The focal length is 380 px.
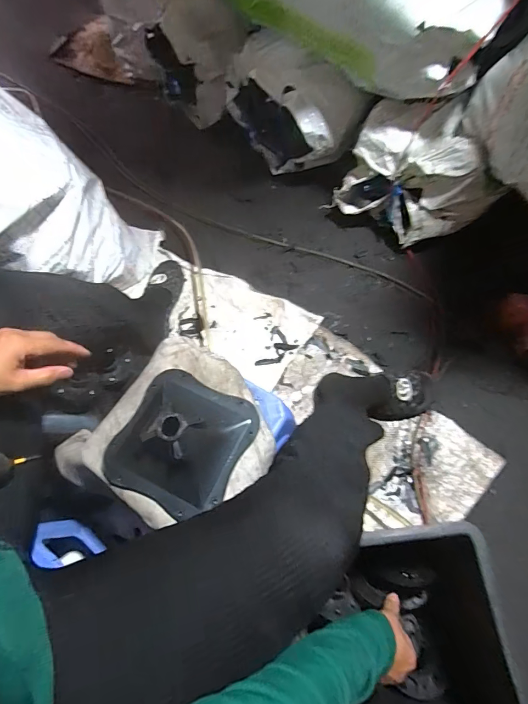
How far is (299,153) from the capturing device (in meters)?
1.068

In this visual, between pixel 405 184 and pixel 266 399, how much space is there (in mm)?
679

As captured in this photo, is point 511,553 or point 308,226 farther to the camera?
point 308,226

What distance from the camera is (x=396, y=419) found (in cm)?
84.1

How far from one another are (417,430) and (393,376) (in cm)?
14.2

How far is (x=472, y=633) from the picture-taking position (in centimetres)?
57.5

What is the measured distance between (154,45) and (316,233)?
858 mm

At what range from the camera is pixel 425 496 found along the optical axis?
0.764 m

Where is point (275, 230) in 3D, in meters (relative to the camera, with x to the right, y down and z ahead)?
(0.034, -0.345, 1.083)

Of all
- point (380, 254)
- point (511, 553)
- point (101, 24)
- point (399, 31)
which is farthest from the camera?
point (101, 24)

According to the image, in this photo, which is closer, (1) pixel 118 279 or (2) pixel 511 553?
(2) pixel 511 553

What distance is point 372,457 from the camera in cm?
80.4

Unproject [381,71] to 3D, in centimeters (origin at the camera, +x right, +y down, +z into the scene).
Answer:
(24.2, -57.8, 78.6)

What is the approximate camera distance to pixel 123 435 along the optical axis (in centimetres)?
56.3

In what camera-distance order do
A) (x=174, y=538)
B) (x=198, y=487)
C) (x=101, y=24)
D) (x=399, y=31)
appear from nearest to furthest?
(x=174, y=538) → (x=198, y=487) → (x=399, y=31) → (x=101, y=24)

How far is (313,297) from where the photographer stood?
3.203 ft

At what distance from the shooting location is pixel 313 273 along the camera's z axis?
101.3cm

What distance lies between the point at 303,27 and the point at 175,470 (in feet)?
3.337

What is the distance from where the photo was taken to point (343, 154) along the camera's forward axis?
109.0 centimetres

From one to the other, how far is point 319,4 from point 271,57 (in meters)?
0.221

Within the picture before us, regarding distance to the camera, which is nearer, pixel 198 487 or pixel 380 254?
pixel 198 487

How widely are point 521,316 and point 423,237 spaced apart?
30.0 centimetres

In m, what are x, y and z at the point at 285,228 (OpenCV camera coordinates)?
(0.060, -0.351, 1.085)
